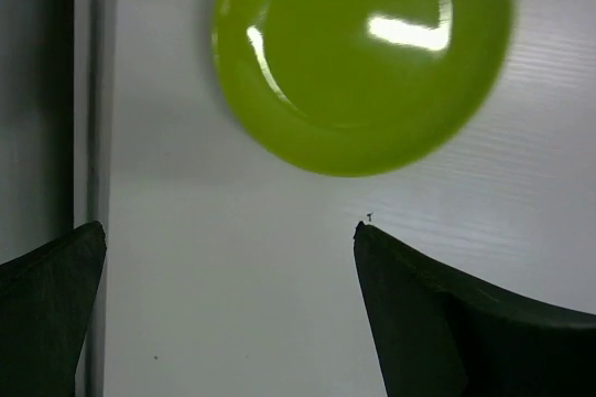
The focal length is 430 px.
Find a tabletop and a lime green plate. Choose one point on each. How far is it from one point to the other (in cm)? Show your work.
Tabletop: at (221, 333), depth ≈ 31.0 cm
Lime green plate: at (362, 41), depth ≈ 22.1 cm
Offset in the image plane ≈ 19.8 cm
Depth offset = 31.0 − 22.1 = 8.9 cm
Straight-line distance = √(offset in the image plane² + depth offset²) = √(19.8² + 8.9²) = 21.7 cm
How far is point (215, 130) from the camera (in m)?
0.247
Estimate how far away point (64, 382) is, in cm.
11.7
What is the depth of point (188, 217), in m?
0.271
